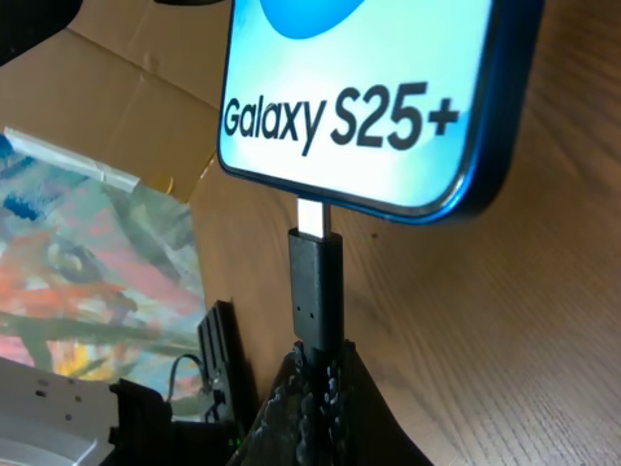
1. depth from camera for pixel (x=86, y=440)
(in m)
0.317 m
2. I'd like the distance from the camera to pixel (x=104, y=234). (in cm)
86.2 cm
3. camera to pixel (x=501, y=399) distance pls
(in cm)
27.0 cm
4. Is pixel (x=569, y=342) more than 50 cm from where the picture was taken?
no
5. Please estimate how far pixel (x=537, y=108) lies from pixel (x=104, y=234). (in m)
0.815 m
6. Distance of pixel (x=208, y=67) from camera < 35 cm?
no
